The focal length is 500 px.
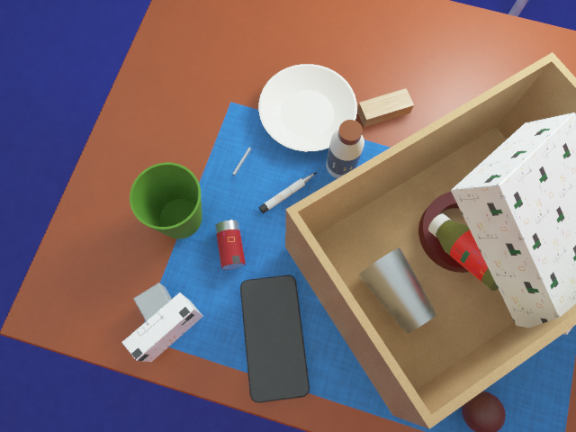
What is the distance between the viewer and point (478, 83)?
0.790 meters

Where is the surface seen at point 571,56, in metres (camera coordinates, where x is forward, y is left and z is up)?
(0.807, -0.454, 0.256)

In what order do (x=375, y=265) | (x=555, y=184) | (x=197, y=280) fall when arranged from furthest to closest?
(x=197, y=280)
(x=375, y=265)
(x=555, y=184)

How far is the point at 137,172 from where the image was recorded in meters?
0.741

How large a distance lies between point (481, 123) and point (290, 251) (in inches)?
12.41

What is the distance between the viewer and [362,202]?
0.694m

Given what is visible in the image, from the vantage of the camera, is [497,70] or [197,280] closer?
[197,280]

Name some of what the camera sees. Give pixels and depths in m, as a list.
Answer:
- box (162, 328): 0.601 m
- marker (285, 193): 0.719 m
- bottle (345, 148): 0.656 m
- cube (152, 301): 0.646 m

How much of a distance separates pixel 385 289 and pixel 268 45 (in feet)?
1.426

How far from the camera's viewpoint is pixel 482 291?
688 mm

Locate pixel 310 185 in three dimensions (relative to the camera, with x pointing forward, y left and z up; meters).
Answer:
(0.736, -0.034, 0.044)

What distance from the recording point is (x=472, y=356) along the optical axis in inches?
24.64

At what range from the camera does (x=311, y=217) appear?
0.602 metres

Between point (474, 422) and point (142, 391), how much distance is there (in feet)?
3.007

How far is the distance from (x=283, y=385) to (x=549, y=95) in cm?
50.0

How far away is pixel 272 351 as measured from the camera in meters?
0.657

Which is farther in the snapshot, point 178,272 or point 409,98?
point 409,98

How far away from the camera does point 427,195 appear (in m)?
0.729
